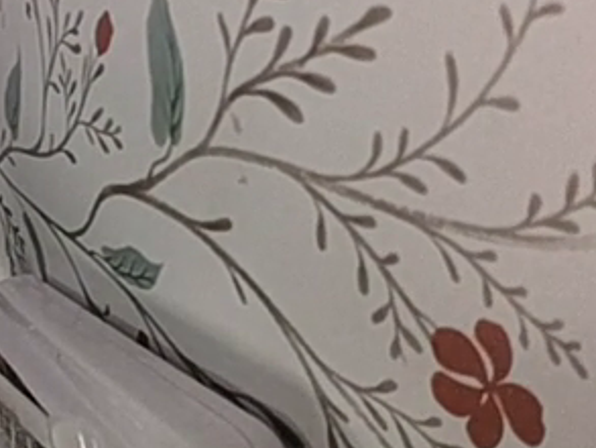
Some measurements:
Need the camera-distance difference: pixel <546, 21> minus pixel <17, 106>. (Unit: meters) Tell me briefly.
Close to -0.125 metres.
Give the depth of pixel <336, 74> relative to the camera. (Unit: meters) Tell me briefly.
Approximately 0.073 metres.
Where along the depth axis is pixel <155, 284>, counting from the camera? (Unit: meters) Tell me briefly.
About 0.124 metres from the camera.
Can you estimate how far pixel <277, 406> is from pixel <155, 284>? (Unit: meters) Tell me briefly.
Approximately 0.038 metres.
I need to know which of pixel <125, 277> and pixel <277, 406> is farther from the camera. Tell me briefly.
Looks like pixel <125, 277>.
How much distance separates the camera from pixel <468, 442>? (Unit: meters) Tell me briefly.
Around 0.069 metres.
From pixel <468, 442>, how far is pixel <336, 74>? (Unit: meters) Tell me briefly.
Around 0.041 metres, point to point.
